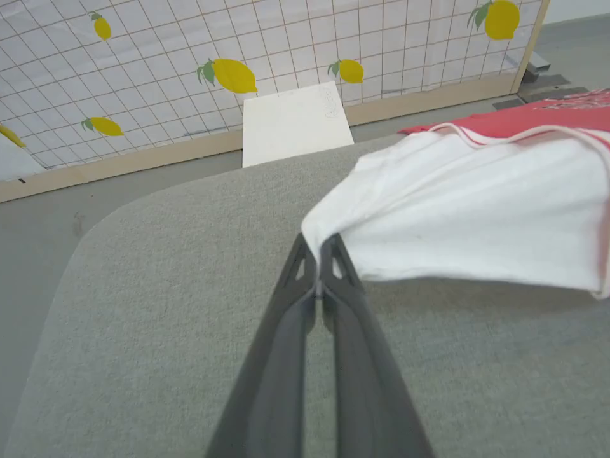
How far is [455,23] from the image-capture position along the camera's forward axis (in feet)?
2.062

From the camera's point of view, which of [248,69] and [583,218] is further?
[248,69]

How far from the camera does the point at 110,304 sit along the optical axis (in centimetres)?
23.0

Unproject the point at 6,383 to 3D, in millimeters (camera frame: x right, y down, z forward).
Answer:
(-625, 324, 625)

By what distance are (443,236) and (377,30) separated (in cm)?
66.3

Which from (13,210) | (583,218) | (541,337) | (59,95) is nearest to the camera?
(583,218)

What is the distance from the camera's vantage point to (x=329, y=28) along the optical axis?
613 millimetres

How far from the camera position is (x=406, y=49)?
664 millimetres

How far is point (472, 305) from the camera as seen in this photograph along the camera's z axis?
0.169 metres

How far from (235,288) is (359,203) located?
4.94 inches

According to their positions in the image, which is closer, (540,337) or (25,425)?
(540,337)

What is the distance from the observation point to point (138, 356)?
19.9cm

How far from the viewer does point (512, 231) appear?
12.3 cm

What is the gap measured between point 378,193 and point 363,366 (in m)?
0.071

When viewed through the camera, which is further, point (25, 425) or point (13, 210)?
point (13, 210)

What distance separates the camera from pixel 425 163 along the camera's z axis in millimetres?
128

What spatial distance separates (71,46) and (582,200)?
811mm

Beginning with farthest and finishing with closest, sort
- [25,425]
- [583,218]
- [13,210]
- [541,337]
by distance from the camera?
[13,210] > [25,425] > [541,337] > [583,218]

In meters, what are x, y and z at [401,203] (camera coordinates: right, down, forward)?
(0.037, -0.010, 0.117)

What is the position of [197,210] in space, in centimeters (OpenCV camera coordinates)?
(-9.2, -1.6, 26.5)

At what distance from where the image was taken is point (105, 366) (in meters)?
0.203

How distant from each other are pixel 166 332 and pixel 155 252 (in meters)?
0.072

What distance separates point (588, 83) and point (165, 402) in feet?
3.732
